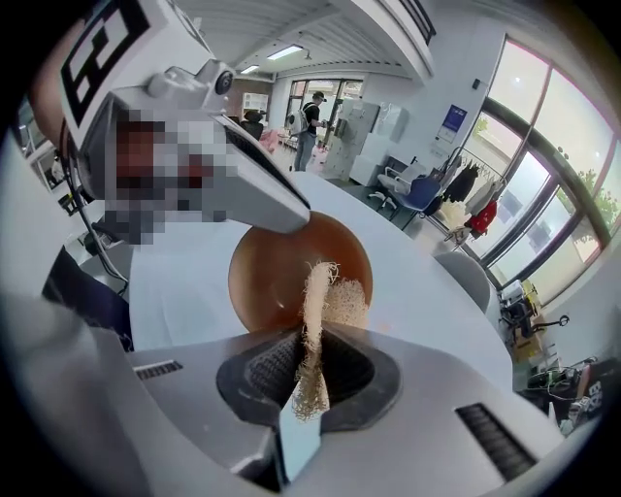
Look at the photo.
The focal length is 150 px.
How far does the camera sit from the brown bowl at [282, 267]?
12.7cm
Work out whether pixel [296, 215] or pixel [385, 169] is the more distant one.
pixel [385, 169]
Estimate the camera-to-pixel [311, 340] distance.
9.1cm
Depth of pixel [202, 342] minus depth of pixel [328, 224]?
3.4cm
